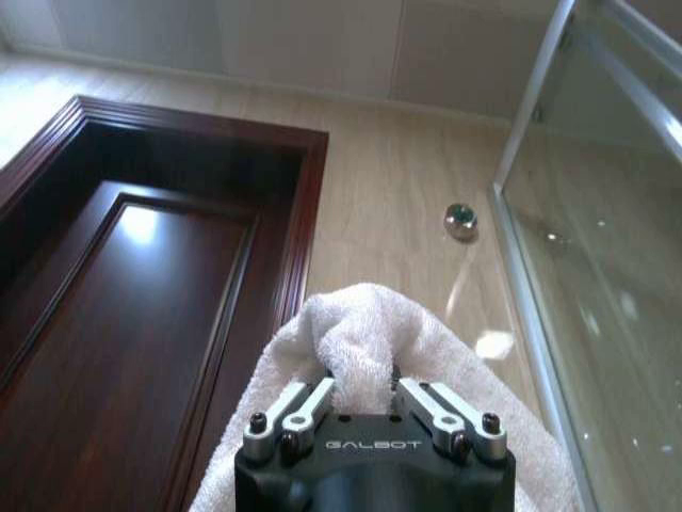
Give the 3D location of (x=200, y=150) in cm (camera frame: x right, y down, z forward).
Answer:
(-43.6, -25.1, 105.5)

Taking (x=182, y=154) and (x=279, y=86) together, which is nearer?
(x=182, y=154)

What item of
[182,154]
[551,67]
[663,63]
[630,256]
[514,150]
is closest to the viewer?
[663,63]

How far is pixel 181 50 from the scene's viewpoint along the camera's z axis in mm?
1240

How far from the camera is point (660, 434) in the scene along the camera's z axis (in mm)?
505

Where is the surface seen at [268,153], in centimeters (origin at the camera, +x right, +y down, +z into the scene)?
(-23.1, -24.5, 105.1)

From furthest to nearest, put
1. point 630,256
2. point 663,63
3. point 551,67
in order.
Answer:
point 551,67, point 630,256, point 663,63

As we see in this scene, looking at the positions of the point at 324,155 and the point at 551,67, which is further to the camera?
the point at 324,155

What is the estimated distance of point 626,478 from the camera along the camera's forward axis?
1.871 ft

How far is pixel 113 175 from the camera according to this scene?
1074mm

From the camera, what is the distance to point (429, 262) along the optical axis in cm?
87.7

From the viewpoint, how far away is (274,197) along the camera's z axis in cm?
108.9

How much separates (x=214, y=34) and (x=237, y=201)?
1.591 ft

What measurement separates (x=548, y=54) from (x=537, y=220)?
0.29 m

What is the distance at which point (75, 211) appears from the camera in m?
0.99

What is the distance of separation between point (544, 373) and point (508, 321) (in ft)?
0.40

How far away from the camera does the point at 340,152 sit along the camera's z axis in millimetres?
1098

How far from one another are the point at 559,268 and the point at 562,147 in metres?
0.20

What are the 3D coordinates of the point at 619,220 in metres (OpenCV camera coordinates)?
(0.478, -0.053, 0.600)

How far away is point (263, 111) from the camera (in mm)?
1194

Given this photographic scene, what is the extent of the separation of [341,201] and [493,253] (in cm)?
42.0

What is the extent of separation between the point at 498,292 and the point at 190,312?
2.480 feet

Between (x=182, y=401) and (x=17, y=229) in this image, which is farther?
(x=17, y=229)
